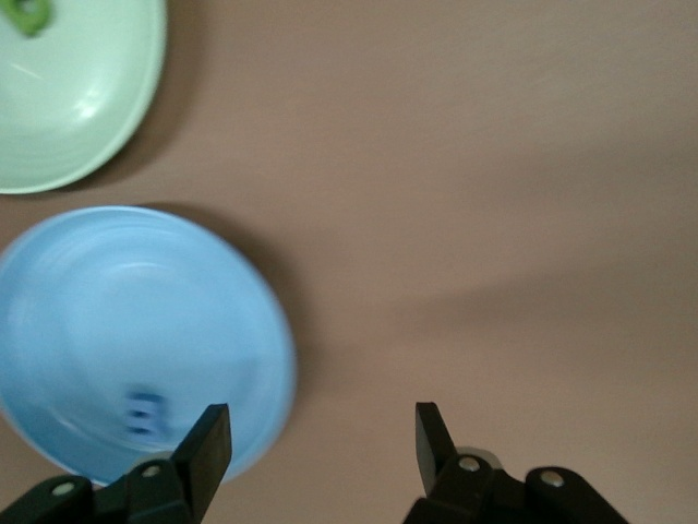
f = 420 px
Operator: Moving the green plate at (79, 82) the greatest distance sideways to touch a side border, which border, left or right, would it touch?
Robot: Right
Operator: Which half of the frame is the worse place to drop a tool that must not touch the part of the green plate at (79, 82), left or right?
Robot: Left
